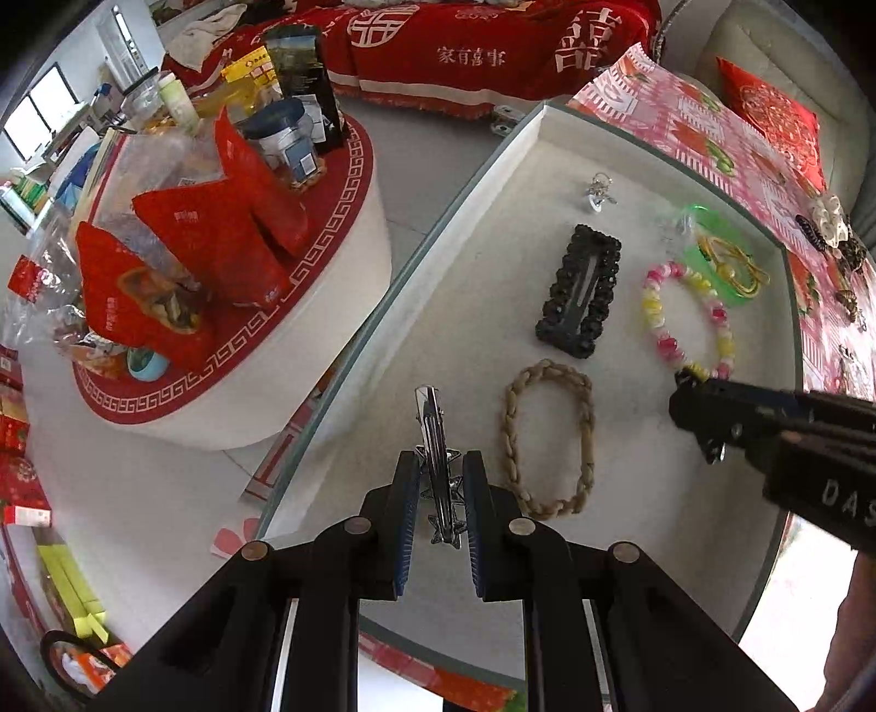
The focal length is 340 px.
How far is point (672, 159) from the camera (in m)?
0.152
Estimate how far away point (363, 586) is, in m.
0.064
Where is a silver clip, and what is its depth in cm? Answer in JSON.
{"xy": [436, 458], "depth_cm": 12.4}
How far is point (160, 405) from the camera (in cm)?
34.7
